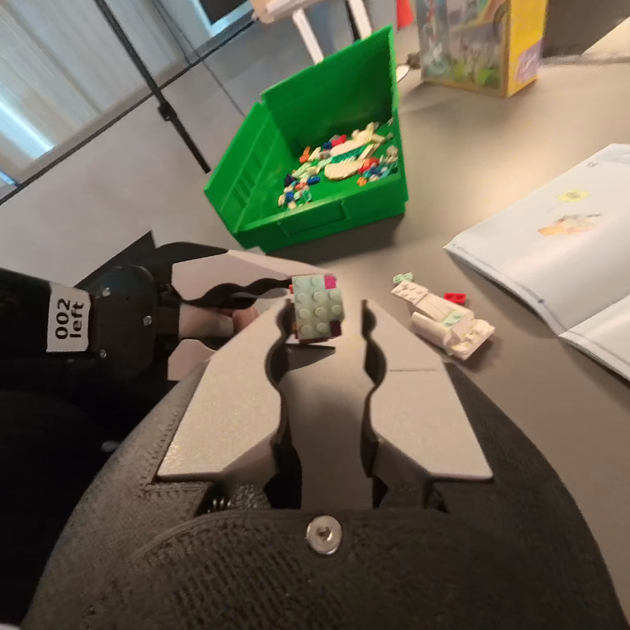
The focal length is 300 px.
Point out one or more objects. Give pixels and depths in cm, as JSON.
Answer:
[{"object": "open instruction booklet", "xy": [585, 242], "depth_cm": 20.8}, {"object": "green bin", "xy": [318, 220], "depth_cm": 33.3}, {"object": "white lego assembly", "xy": [444, 319], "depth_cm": 20.9}, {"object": "lego box", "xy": [471, 32], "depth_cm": 37.8}]

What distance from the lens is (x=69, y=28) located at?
6.679ft

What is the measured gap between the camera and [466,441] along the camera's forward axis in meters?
0.07

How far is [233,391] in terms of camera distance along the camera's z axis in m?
0.08

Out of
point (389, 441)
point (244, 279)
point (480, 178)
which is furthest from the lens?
point (480, 178)

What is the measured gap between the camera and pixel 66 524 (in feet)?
0.58

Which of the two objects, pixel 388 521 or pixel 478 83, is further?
pixel 478 83

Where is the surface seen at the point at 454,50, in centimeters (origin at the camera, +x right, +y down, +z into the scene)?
(19.2, -36.0, 41.6)

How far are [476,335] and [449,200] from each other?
0.583ft

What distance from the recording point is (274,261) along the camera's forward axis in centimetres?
16.7

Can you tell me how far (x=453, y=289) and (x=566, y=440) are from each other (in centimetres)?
13.0

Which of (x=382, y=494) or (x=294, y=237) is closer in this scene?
(x=382, y=494)

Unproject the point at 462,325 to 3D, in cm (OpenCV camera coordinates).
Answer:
(10.4, 0.8, 20.3)

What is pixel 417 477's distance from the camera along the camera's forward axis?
0.202ft

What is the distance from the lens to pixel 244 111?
102.39 inches

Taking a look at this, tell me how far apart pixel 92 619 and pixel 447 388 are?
0.272ft

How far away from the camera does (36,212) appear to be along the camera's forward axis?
7.818 feet

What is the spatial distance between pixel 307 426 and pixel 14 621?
16.9 cm
